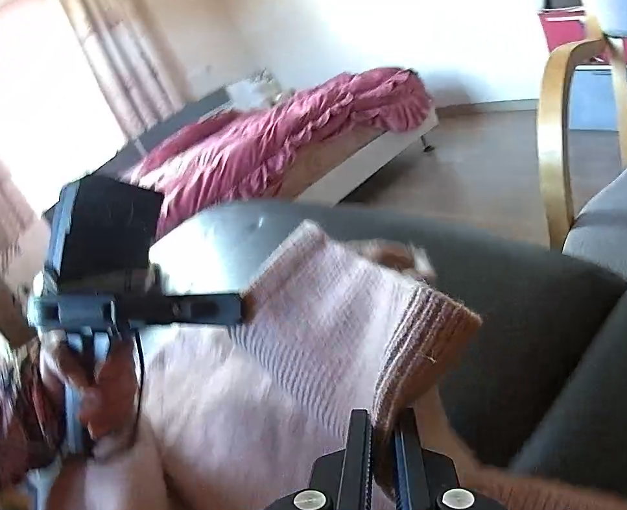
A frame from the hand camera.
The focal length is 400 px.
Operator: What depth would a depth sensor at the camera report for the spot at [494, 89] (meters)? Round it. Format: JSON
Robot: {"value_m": 2.3}
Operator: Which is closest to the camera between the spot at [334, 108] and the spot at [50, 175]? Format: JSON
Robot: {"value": "spot at [334, 108]"}
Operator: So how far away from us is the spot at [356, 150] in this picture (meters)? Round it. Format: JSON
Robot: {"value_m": 1.7}
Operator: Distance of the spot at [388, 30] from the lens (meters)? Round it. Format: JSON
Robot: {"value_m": 2.5}
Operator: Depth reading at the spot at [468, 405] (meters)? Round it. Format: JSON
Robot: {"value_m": 0.2}
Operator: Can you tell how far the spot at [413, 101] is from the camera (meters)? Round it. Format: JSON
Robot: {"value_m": 1.9}
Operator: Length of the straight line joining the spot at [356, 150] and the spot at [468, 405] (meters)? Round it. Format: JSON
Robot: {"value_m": 1.6}
